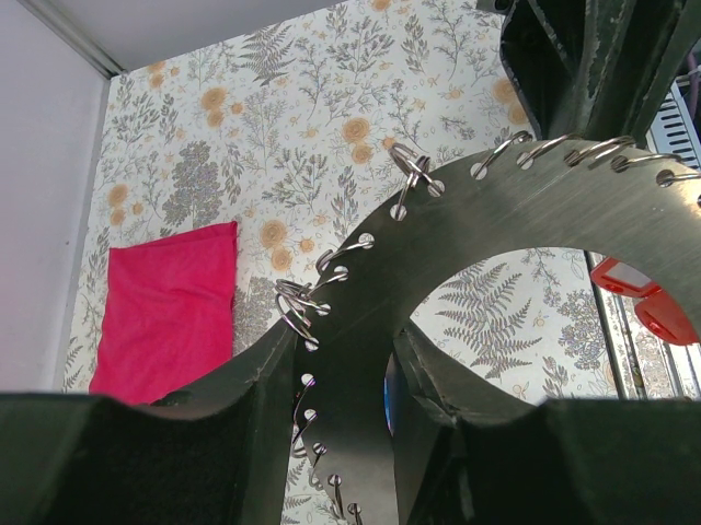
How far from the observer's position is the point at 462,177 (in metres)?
0.108

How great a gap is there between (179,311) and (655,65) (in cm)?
55.7

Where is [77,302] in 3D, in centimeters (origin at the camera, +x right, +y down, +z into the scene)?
(-42.2, 5.2, 64.4)

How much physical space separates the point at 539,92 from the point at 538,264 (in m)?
0.341

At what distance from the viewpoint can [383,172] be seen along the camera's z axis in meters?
0.553

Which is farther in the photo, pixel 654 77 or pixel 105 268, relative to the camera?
pixel 105 268

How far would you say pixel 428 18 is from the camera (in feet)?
1.994

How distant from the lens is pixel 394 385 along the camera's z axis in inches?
4.54

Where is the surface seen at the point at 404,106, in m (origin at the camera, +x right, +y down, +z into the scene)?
(0.070, -0.219, 0.574)

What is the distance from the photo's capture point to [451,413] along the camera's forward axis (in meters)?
0.065

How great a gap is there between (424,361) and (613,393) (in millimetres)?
400

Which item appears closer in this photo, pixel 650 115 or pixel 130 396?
pixel 650 115

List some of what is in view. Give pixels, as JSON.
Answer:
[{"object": "keyring", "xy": [526, 209]}]

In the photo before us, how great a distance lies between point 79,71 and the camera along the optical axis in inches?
29.89

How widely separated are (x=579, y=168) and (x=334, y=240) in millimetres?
448

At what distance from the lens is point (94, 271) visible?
652 mm

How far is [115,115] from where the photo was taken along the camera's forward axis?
0.749 metres

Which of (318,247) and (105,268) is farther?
(105,268)
